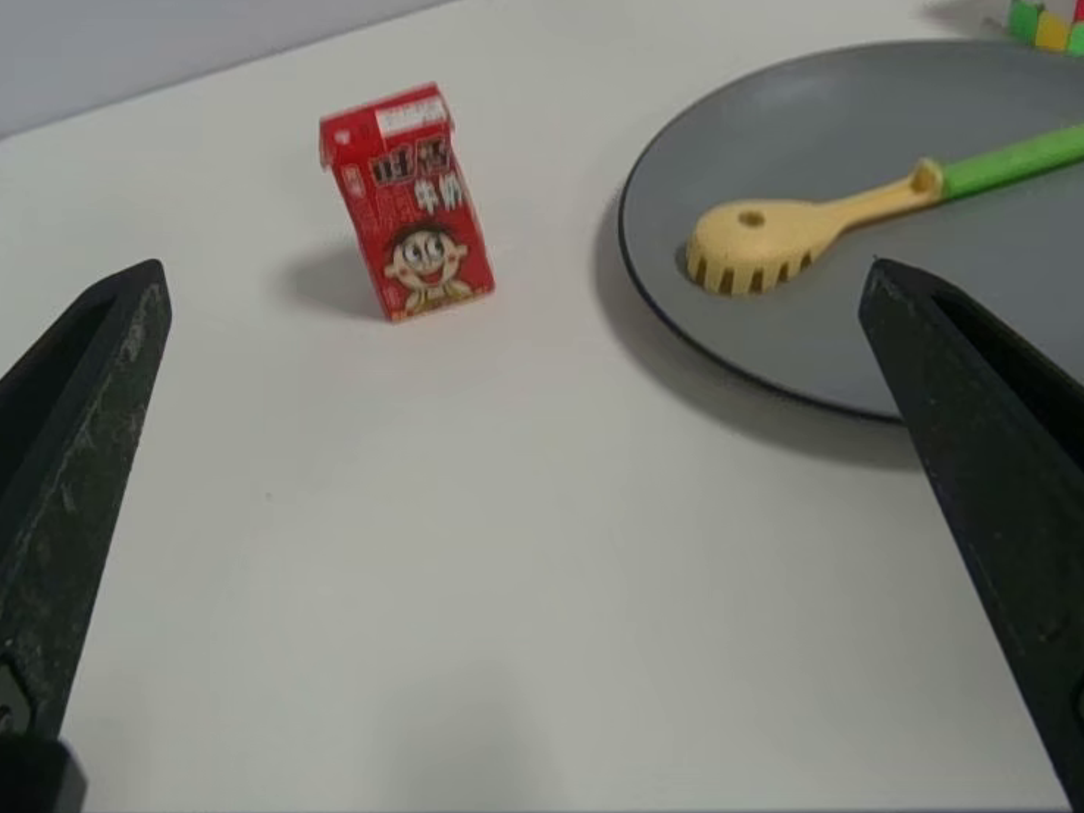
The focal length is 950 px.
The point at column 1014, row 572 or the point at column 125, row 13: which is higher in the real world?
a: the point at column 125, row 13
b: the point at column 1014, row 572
b: the point at column 1014, row 572
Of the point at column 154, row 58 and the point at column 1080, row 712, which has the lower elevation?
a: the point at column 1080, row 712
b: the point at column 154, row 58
b: the point at column 154, row 58
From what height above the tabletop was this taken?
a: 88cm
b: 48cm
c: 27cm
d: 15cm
c: 27cm
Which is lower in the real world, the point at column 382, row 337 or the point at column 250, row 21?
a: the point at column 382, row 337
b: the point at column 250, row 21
a: the point at column 382, row 337
